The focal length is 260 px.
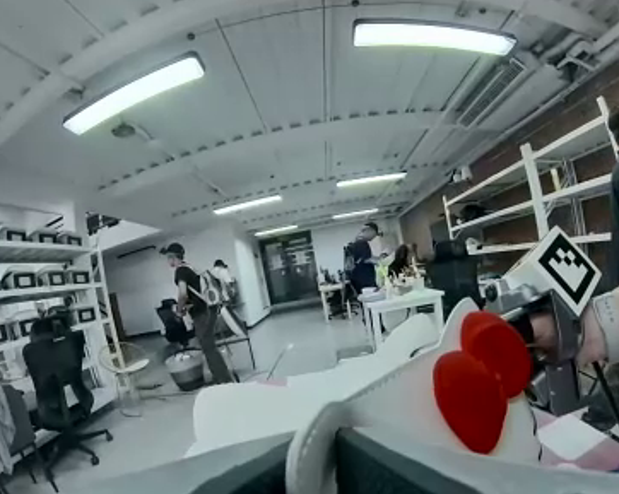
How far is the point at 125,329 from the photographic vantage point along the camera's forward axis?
449.8 centimetres

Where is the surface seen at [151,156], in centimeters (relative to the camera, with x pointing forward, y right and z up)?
(311.3, -202.6, 124.1)

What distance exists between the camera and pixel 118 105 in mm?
1626

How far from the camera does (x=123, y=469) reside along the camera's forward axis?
3.923ft

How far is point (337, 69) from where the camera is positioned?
2332 millimetres

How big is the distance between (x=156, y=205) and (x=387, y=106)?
13.287 feet

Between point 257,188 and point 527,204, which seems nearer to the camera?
point 527,204

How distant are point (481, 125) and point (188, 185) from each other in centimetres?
434.8

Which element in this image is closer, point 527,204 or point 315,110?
point 527,204

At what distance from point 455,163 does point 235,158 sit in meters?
4.050

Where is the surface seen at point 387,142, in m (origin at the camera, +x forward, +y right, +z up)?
(3.960, 1.190, 1.665)

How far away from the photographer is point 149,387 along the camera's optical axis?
2.816 m

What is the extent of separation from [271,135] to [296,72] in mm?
1082

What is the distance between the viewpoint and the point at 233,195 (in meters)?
4.882

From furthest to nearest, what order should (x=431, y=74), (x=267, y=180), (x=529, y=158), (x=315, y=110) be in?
(x=267, y=180) > (x=315, y=110) > (x=431, y=74) > (x=529, y=158)

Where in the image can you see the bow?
(479, 373)

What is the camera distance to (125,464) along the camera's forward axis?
1.259 m

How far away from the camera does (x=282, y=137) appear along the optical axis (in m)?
3.363
